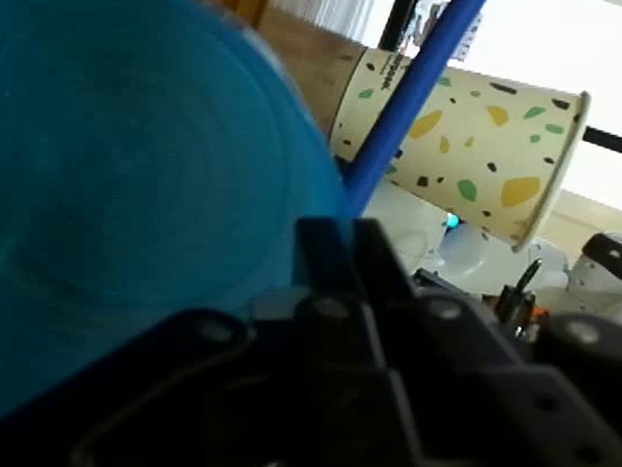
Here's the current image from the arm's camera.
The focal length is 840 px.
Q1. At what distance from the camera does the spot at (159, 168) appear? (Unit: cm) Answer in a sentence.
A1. The depth is 19.4 centimetres.

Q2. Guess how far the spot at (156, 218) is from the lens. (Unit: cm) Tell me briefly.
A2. Estimated at 19.9 centimetres.

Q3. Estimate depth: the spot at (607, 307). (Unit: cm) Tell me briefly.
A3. Depth: 128.3 centimetres.

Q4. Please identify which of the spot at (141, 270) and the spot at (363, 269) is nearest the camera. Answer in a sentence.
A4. It looks like the spot at (363, 269) is nearer.

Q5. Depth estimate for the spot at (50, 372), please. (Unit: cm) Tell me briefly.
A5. Depth: 20.8 centimetres.

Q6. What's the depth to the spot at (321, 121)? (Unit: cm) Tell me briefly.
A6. Close to 41.5 centimetres.

